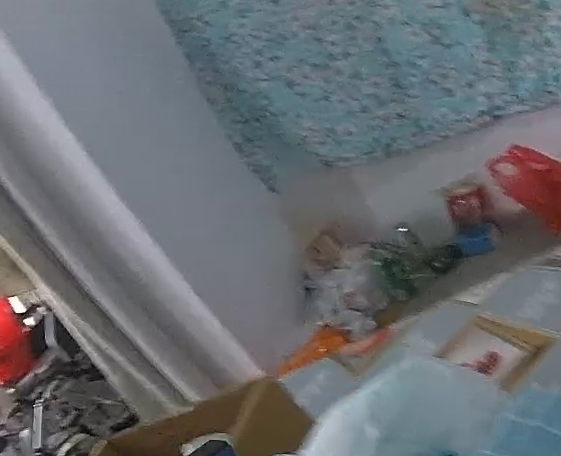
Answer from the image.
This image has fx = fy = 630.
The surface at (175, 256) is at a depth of 2.00 metres.
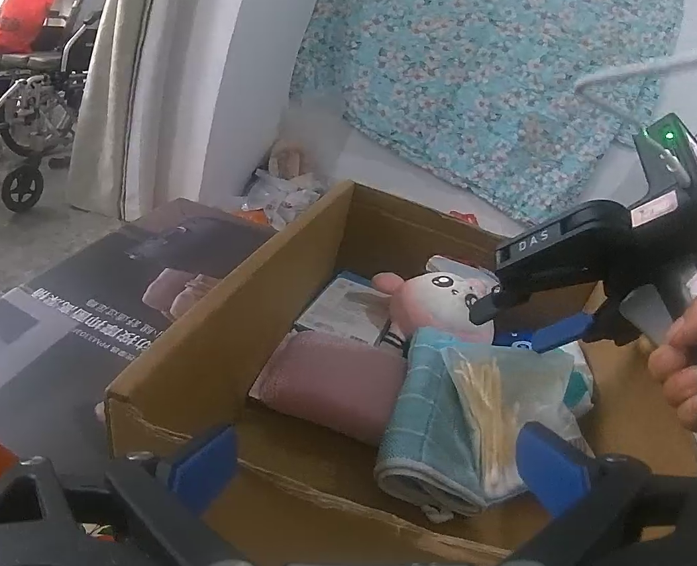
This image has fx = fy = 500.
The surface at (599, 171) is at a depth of 1.77 metres.
